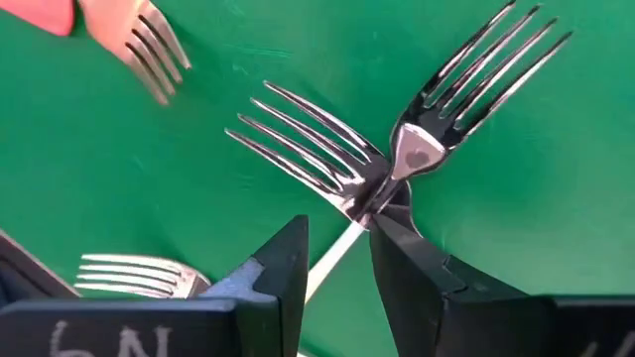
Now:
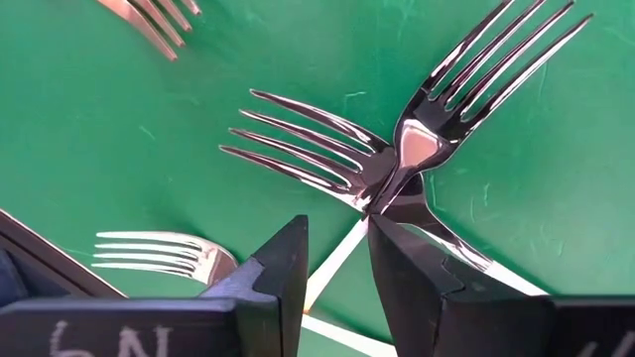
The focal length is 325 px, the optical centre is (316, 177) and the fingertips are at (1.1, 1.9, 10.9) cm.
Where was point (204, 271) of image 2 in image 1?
[182, 294]
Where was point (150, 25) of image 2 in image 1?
[146, 72]
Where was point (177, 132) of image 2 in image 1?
[166, 162]
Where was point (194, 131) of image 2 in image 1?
[183, 161]
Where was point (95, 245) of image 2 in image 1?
[80, 266]
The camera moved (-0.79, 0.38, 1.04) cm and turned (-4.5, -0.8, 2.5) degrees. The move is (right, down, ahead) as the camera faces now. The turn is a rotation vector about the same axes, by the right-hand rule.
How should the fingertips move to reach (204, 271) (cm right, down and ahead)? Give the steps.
Match in image 1: (182, 294)
Lens distortion: small
With the camera's turn undone = (182, 294) rotated by (4.5, 0.8, -2.5) degrees = (195, 271)
Shift in x = 195 - 204 = -9 px, too small to triangulate
Depth ≈ 13.6 cm
Right of the camera = (x - centre x) · depth / focal length = (204 - 316) · 13.6 / 325 = -4.7 cm
Down from the camera = (y - centre y) · depth / focal length = (271 - 177) · 13.6 / 325 = 3.9 cm
Offset = (right, down, depth) - fingertips = (-4.7, 3.9, 13.6) - (1.1, 1.9, 10.9) = (-5.8, 2.0, 2.7) cm
Between the fingers? no
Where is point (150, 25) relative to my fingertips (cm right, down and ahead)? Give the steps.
Match in image 1: (146, 72)
Lens distortion: small
With the camera's turn undone = (146, 72) rotated by (4.5, 0.8, -2.5) degrees = (142, 52)
Shift in y = 52 - 25 = 27 px
Pixels from centre = 52 - 177 = -125 px
Depth = (focal length · move down - pixels from centre · move ahead) / shift = (325 · 0.38 - (-125) · 1.04) / 27 = (123.5 - (-130)) / 27 = 253.5 / 27 = 9.4 cm
Right of the camera = (x - centre x) · depth / focal length = (150 - 316) · 9.4 / 325 = -4.8 cm
Down from the camera = (y - centre y) · depth / focal length = (25 - 177) · 9.4 / 325 = -4.4 cm
Offset = (right, down, depth) - fingertips = (-4.8, -4.4, 9.4) - (1.1, 1.9, 10.9) = (-5.9, -6.3, -1.5) cm
Between the fingers? no
